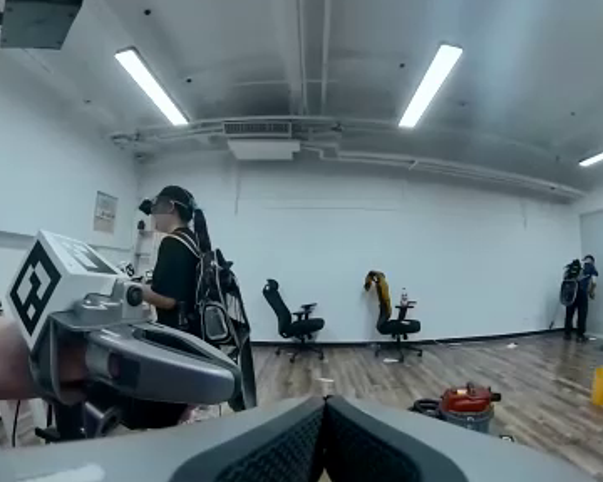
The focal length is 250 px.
[request] what's the real distance the spot at [498, 76] to the spot at [144, 166]
[reply] ~573 cm
[request] So how far away from us is the spot at [319, 390] in this picture?
[reply] ~218 cm
[request] What's the distance from my viewpoint to the spot at [223, 96]?
[reply] ~325 cm
